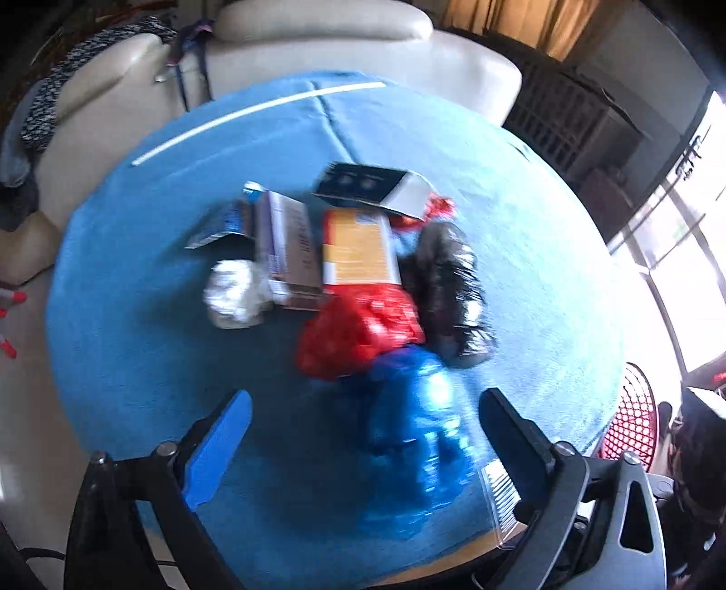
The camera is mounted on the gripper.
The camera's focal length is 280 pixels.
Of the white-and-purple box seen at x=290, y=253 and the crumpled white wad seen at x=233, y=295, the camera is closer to the crumpled white wad.
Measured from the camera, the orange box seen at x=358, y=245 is 8 inches away.
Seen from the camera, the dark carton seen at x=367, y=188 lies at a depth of 8 inches.
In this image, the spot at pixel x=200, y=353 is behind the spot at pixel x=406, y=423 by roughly 2 inches.
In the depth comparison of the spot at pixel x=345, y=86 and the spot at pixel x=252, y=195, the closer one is the spot at pixel x=252, y=195.
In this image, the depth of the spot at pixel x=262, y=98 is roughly 16 inches.
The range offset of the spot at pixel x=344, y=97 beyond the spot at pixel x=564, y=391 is 9 inches.
